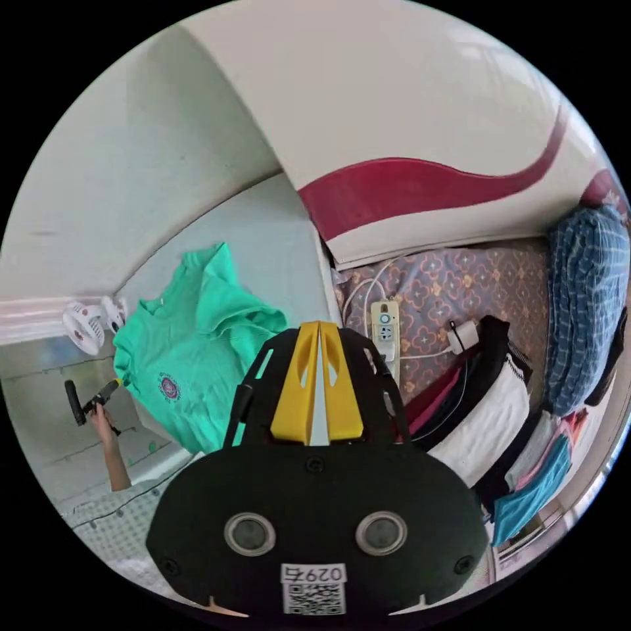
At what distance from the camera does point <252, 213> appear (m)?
0.286 m

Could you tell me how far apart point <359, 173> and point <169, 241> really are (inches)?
17.9 in

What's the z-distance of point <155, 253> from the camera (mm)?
369 mm

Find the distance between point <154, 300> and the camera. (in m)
0.364 m

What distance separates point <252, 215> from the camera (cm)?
28.6 cm

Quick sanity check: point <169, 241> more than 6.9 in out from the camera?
yep

